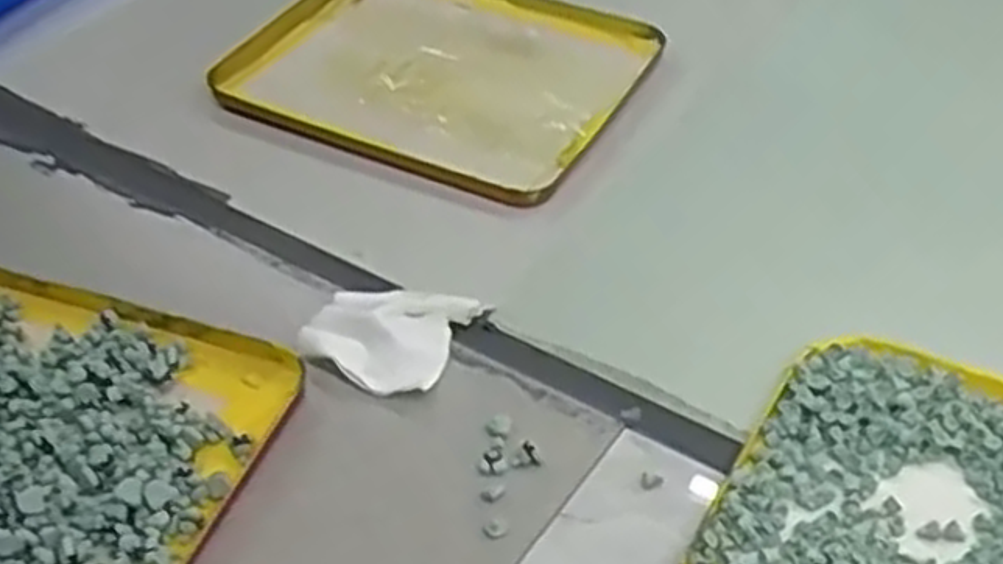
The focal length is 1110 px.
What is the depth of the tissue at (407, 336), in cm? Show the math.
Opposite edges: (319, 311), (491, 311)
Physical span ≈ 9.0 cm
Apparent span = 491 − 319 = 172 px
Depth = focal length × physical span / apparent span = 1110 × 9.0 / 172 = 58.1 cm
